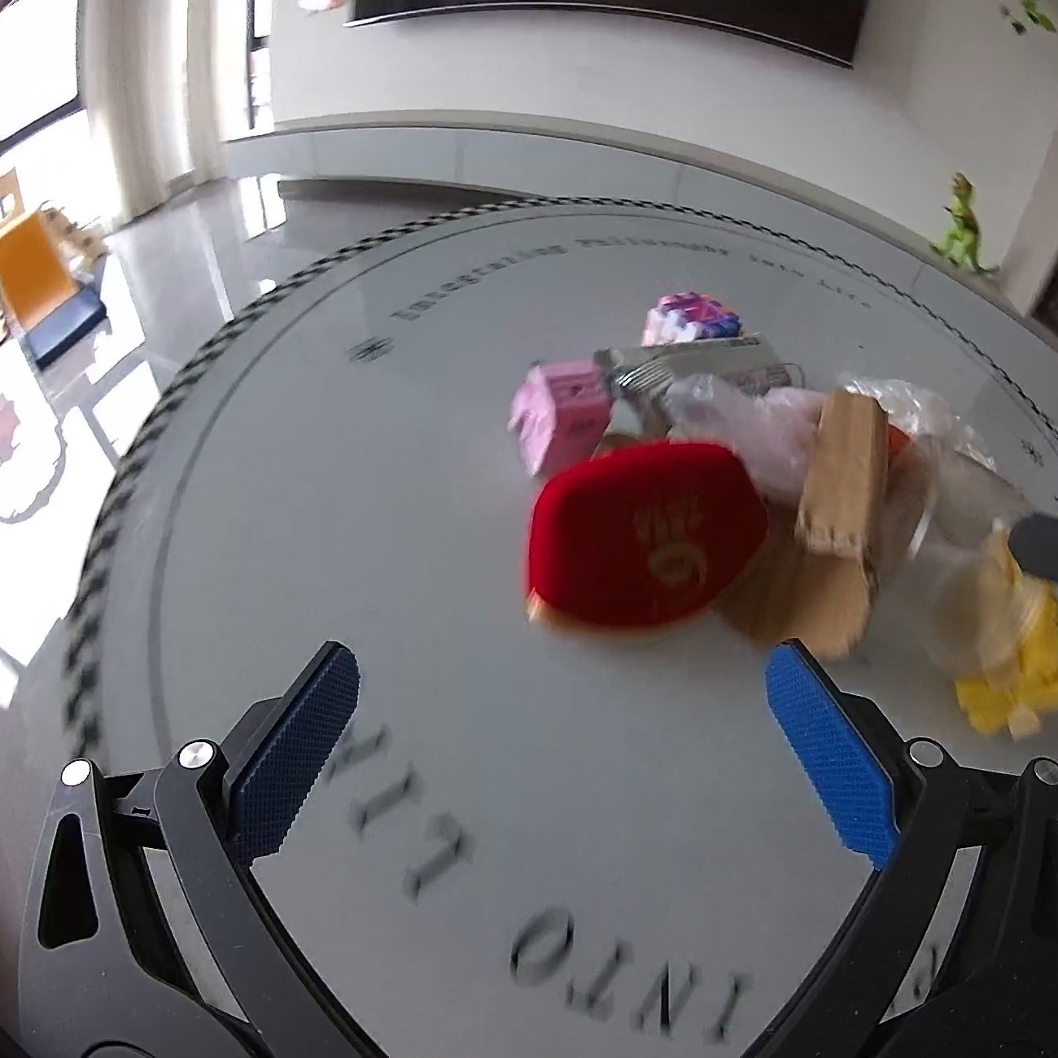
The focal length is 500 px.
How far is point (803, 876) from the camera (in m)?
0.12
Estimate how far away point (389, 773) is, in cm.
13.5
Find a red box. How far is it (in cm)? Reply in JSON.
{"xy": [644, 536], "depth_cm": 15.2}
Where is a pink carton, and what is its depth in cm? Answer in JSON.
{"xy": [562, 413], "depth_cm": 18.5}
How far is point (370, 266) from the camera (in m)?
0.32
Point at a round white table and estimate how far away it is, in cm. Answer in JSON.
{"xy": [366, 520], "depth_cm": 19.0}
